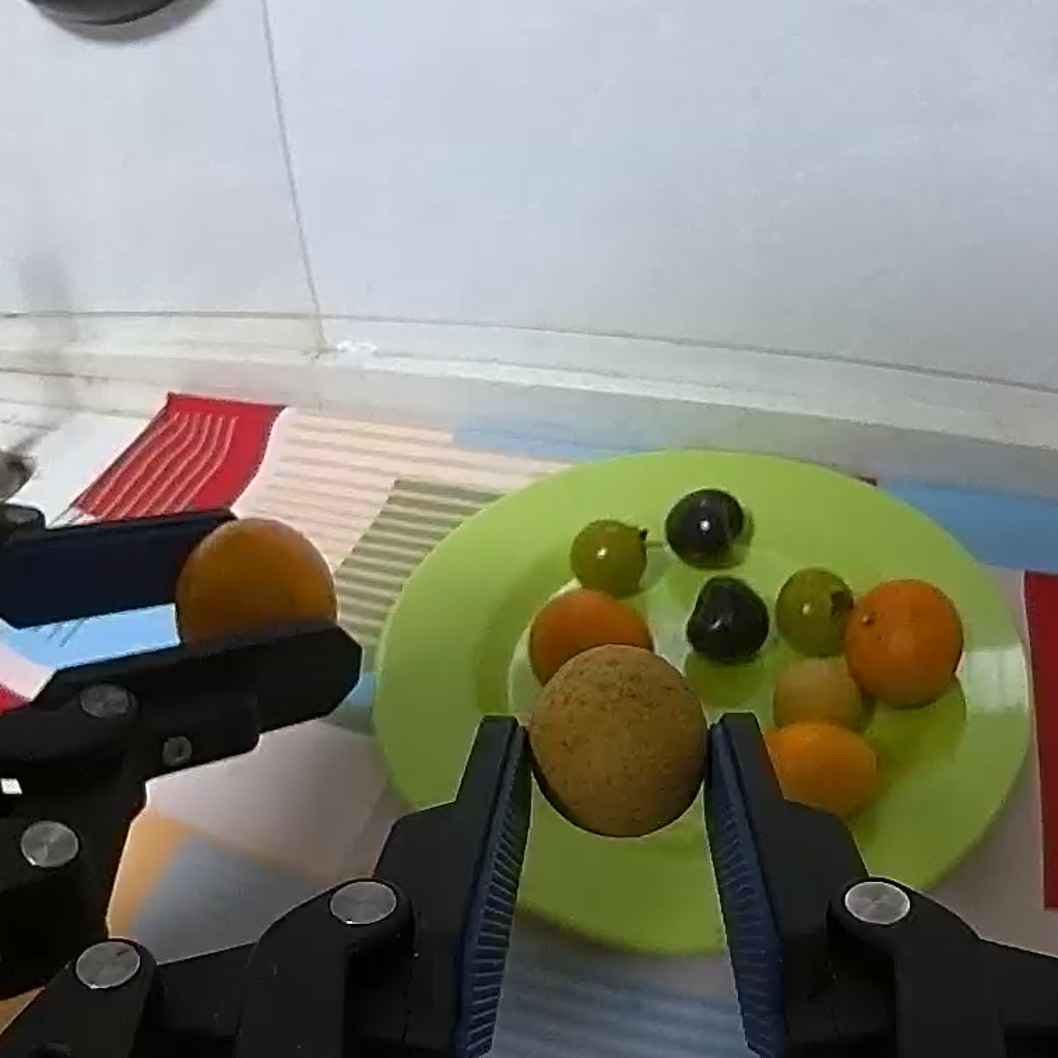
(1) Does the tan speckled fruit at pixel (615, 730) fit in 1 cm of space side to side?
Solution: no
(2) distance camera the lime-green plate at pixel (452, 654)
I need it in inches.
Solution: approximately 11.3 in
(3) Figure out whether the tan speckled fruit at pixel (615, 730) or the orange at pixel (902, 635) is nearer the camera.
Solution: the tan speckled fruit
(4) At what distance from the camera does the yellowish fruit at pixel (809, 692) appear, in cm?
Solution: approximately 25.1 cm
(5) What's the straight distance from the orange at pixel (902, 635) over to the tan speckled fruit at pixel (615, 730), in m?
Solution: approximately 0.170 m
